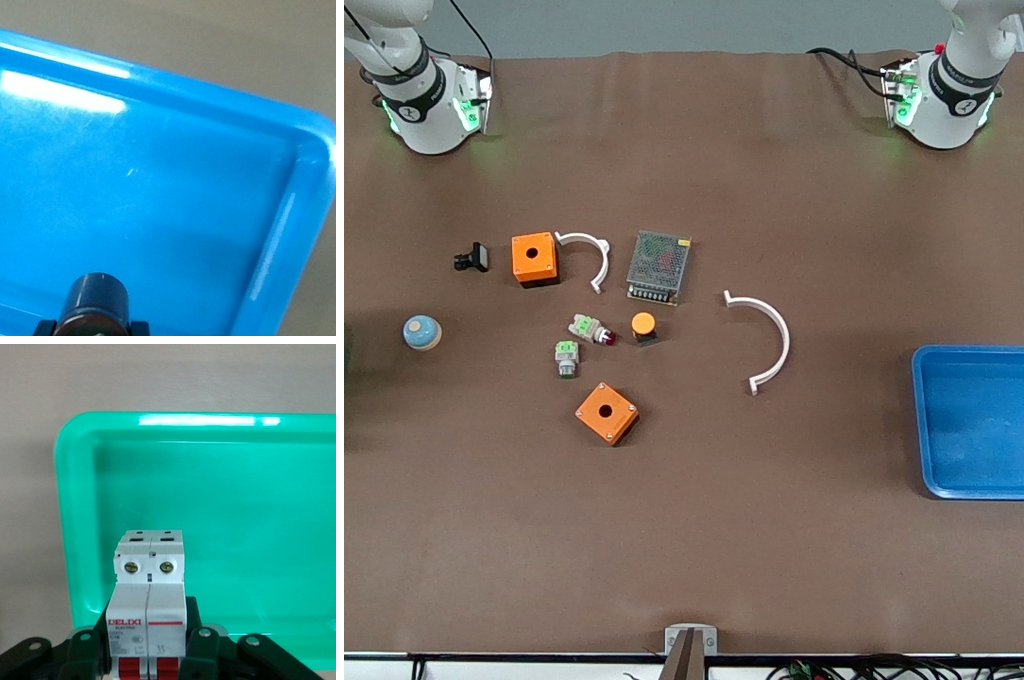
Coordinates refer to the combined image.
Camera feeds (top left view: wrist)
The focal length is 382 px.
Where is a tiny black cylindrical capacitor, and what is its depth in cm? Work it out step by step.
Pixel: (91, 328)
Opposite edges: (55, 329), (129, 329)
Span in pixels = 129 - 55 = 74 px
True span ≈ 2.8 cm
Depth = focal length * true span / span in pixels = 382 * 2.8 / 74 = 14.5 cm
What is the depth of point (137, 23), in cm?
29.7
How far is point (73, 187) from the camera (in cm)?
33.3
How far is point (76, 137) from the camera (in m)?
0.321
